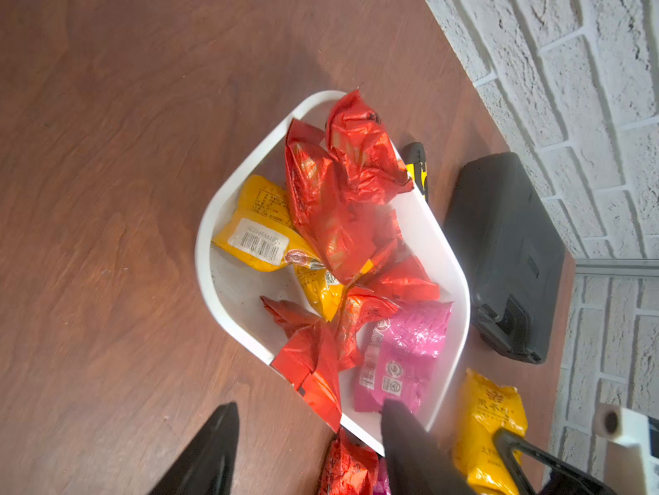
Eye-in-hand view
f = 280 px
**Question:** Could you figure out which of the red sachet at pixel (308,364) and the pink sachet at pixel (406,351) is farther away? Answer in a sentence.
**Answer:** The farther one is the pink sachet.

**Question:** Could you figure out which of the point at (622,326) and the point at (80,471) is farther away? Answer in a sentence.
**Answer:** The farther one is the point at (622,326).

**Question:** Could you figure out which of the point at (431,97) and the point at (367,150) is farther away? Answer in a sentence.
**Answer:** The farther one is the point at (431,97).

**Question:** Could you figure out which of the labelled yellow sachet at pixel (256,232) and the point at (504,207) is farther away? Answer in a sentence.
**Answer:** The farther one is the point at (504,207).

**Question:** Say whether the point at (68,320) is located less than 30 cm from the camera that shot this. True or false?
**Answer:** True.

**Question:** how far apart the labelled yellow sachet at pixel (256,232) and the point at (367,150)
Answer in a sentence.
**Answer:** That's roughly 8.4 cm.

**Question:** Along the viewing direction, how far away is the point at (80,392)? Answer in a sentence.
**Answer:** The depth is 14.9 cm.

